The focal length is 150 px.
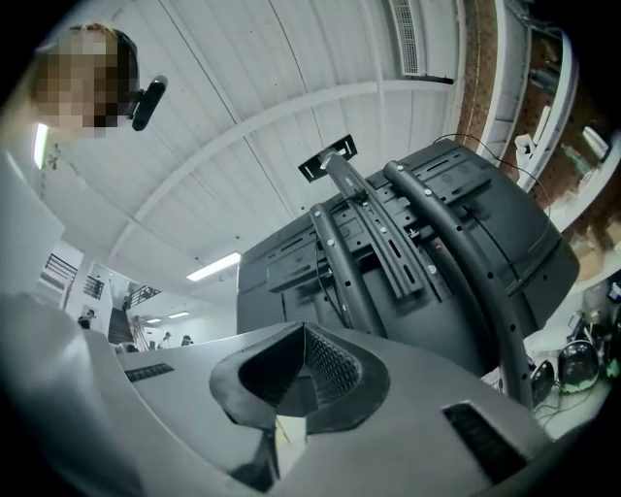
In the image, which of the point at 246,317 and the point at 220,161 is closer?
the point at 246,317

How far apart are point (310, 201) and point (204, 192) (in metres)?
1.432

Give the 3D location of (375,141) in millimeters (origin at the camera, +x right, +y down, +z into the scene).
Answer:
(841, -1341, 1495)

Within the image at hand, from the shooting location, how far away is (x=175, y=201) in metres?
1.437

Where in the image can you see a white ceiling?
(251,87)

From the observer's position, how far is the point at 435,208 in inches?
8.69

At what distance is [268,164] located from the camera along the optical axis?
1510 mm

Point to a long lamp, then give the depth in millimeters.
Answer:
(213, 267), 2114 millimeters

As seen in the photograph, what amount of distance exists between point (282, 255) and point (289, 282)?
0.089m

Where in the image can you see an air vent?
(408, 40)

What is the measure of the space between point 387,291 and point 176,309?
20.711 ft

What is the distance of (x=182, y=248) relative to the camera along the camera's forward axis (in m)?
2.073

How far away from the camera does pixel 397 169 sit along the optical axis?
28.5cm

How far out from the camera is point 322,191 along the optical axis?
79.74 inches

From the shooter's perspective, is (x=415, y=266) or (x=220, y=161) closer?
(x=415, y=266)

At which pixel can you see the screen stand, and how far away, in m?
[375, 228], 0.311 m

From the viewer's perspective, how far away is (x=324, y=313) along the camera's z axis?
350 mm

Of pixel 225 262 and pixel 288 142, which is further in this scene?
pixel 225 262

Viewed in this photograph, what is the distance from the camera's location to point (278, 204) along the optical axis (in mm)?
2012

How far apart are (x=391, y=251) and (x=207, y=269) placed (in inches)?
101.82

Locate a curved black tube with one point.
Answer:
(465, 262)

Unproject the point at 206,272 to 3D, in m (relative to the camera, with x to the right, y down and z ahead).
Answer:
(-1.688, 0.376, 2.165)
